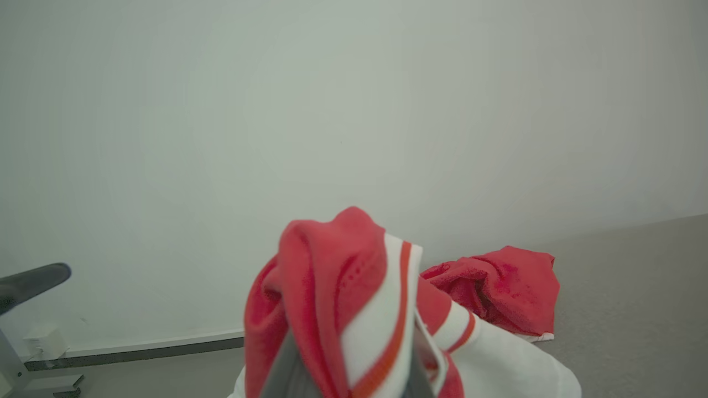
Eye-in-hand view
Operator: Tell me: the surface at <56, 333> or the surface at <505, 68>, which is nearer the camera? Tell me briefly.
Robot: That would be the surface at <505, 68>.
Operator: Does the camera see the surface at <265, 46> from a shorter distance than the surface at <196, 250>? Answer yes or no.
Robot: yes
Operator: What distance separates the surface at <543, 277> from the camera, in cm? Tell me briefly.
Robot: About 31.0 centimeters from the camera.
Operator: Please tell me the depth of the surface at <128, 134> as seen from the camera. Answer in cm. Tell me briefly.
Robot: It's about 65.3 centimeters away.
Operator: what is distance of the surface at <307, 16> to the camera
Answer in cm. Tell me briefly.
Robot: It's roughly 59.6 centimeters from the lens.
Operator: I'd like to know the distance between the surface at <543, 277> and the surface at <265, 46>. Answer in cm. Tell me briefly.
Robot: It's about 69.7 centimeters.
